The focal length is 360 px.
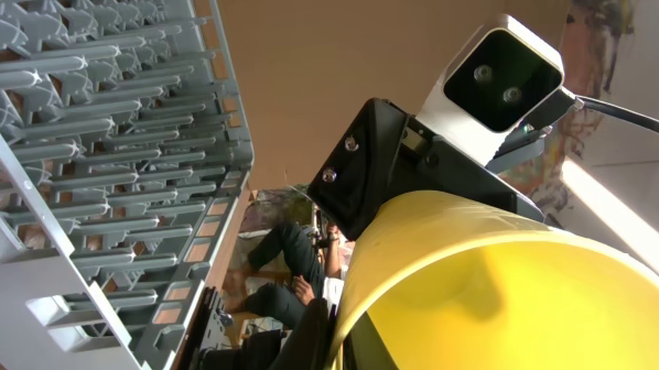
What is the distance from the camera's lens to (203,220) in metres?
0.54

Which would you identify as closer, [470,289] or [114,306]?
[470,289]

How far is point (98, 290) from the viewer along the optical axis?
0.26 meters

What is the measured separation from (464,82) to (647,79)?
2.75 metres

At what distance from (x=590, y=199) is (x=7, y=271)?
2599mm

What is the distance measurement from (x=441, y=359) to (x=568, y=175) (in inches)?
104.64

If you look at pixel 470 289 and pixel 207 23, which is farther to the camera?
pixel 207 23

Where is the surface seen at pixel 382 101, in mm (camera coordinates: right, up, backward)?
(27, 42, -180)

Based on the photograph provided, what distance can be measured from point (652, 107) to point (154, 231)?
2771 millimetres

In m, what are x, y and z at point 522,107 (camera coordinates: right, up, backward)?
(0.096, 0.039, -0.176)

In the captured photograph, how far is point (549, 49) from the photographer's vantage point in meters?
0.17

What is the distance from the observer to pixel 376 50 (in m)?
0.82

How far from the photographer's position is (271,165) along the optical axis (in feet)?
3.18

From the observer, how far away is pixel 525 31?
0.17 meters

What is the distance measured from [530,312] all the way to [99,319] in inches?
11.36

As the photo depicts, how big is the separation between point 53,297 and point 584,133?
3.19m

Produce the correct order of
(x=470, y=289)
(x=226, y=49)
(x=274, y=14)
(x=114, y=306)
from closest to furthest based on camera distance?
(x=470, y=289), (x=114, y=306), (x=226, y=49), (x=274, y=14)

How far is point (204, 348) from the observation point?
1.854 ft

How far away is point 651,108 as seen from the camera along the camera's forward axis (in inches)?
82.59

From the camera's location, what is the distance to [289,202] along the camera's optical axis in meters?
2.67

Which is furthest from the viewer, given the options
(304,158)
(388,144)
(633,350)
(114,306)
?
(304,158)

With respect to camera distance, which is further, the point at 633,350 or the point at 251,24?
the point at 251,24

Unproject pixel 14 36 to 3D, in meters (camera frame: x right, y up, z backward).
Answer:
(-0.255, 0.120, -0.295)
